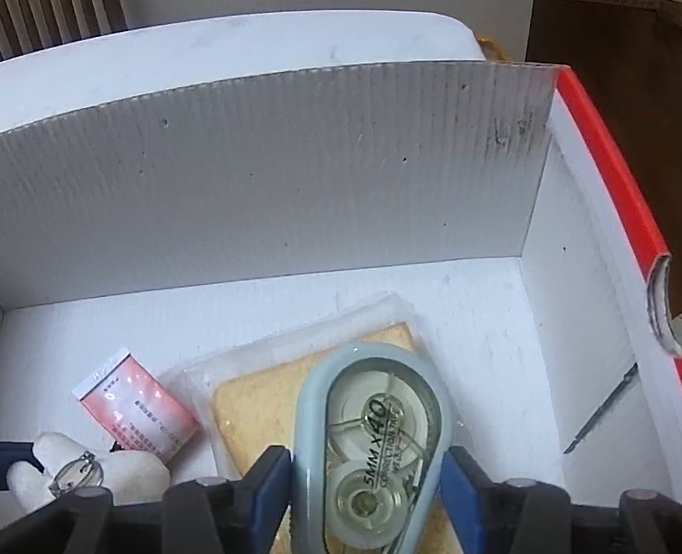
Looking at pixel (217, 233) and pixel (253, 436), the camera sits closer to pixel (253, 436).
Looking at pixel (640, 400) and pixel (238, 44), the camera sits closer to pixel (640, 400).
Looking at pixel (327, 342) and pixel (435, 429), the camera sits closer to pixel (435, 429).
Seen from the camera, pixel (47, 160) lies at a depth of 7.5 inches.
